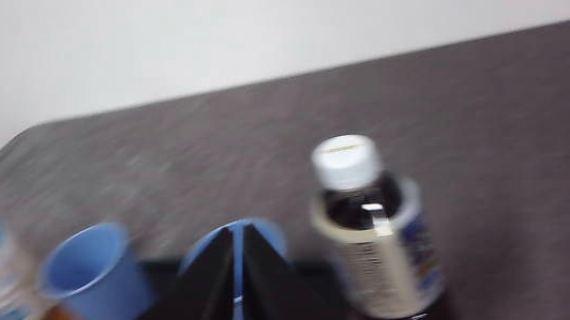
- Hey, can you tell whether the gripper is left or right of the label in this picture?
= left
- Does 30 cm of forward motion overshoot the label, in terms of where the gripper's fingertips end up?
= yes
